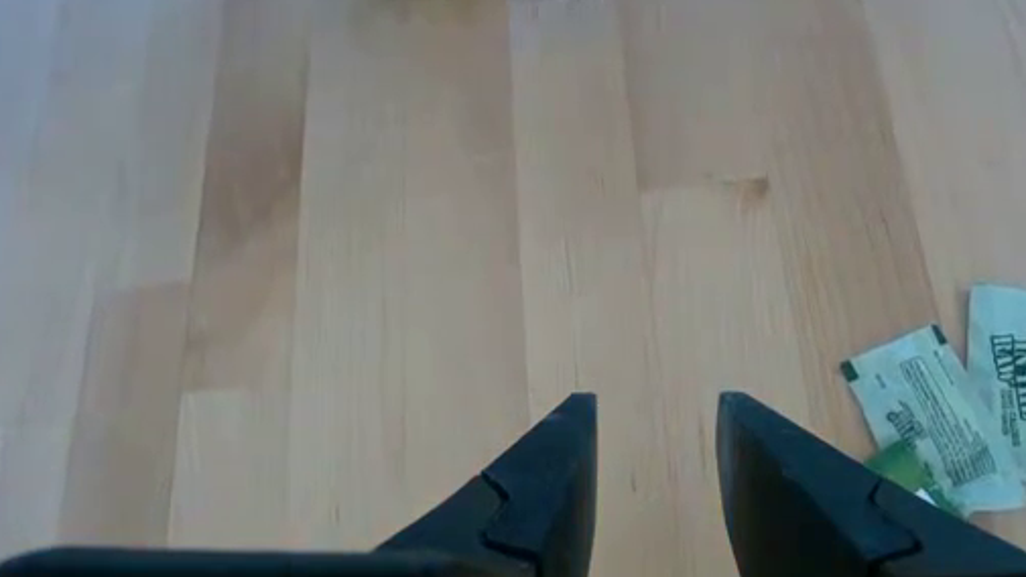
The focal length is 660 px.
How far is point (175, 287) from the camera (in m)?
0.269
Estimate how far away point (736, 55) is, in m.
0.255
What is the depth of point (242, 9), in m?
0.307
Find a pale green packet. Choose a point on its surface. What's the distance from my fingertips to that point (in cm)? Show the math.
Where the fingertips would meet: pixel (637, 426), depth ≈ 11.0 cm
Pale green packet: pixel (921, 405), depth ≈ 20.5 cm
Forward = object depth − fingertip depth = 20.5 − 11.0 = 9.5 cm
Right of the fingertips ≈ 9.8 cm
Down from the fingertips ≈ 1.0 cm
Total distance = √(forward² + right² + down²) = √(9.5² + 9.8² + 1.0²) = 13.7 cm
